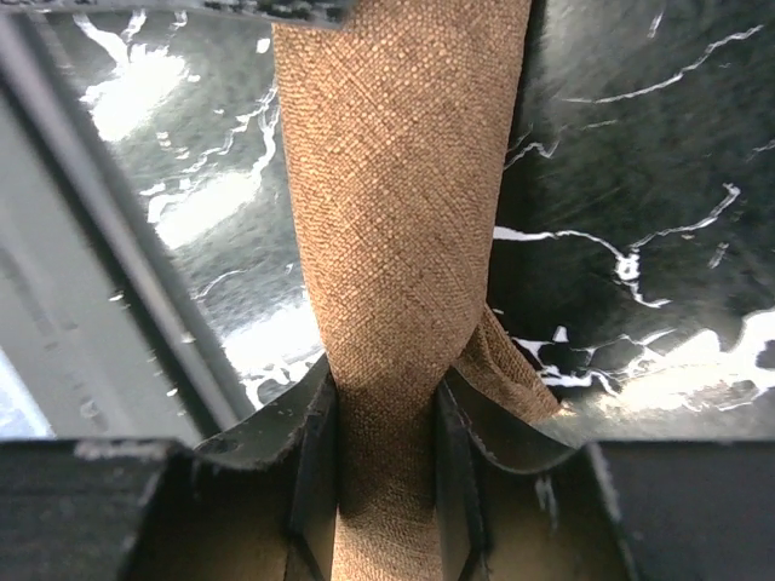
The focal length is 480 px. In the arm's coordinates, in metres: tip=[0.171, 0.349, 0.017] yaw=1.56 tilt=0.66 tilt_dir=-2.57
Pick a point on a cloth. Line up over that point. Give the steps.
Cloth: at (396, 103)
Spot straight below the gripper: (396, 347)
Gap right in the picture ≈ 0.016 m
Gap up in the picture ≈ 0.072 m
Picture right, in the arm's axes = (cos(yaw), sin(yaw)) = (cos(1.56), sin(1.56)) = (0.011, 1.000)
Picture up, in the arm's axes = (-sin(yaw), cos(yaw)) = (-1.000, 0.011)
Move = gap right * picture right + gap up * picture up = 0.016 * (0.011, 1.000) + 0.072 * (-1.000, 0.011) = (-0.072, 0.017) m
Target = tip + move = (0.171, 0.349) + (-0.072, 0.017) = (0.099, 0.366) m
Distance to move = sqrt((-0.072)^2 + 0.017^2) = 0.074 m
Lined up already (within 0.02 m)? 0.074 >= 0.02, so no
